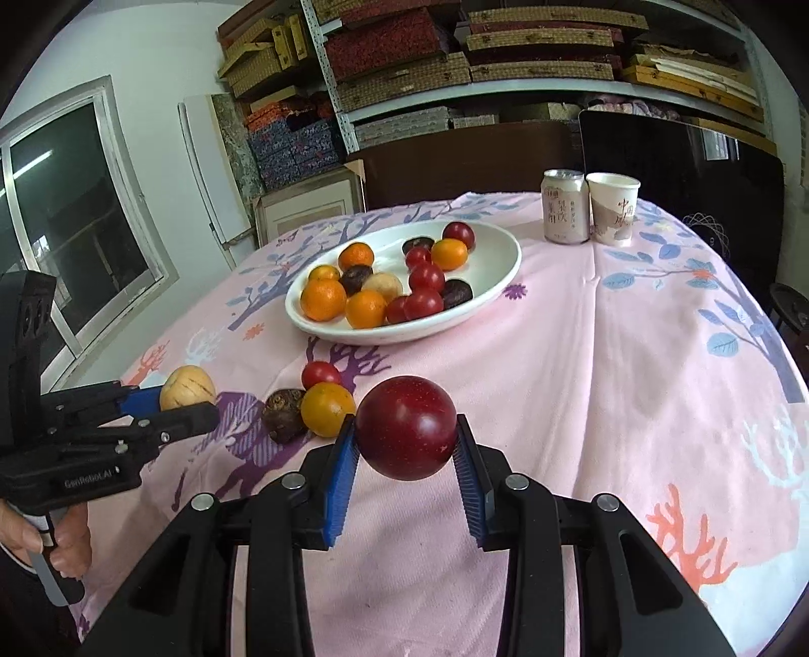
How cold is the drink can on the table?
Can't tell from the photo.
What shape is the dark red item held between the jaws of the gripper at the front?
It is round like a ball.
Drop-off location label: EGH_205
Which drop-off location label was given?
The drop-off location label is EGH_205.
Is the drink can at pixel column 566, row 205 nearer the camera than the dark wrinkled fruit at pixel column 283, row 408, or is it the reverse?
The dark wrinkled fruit.
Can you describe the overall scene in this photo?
A table covered with a pink patterned cloth holds a white plate of assorted fruit, with a few more pieces lying beside it and a can and a paper cup further back. Two black grippers each hold a round item, and a hand is holding the one on the left. Shelves stacked with patterned boxes stand behind the table, and there is a window on the left.
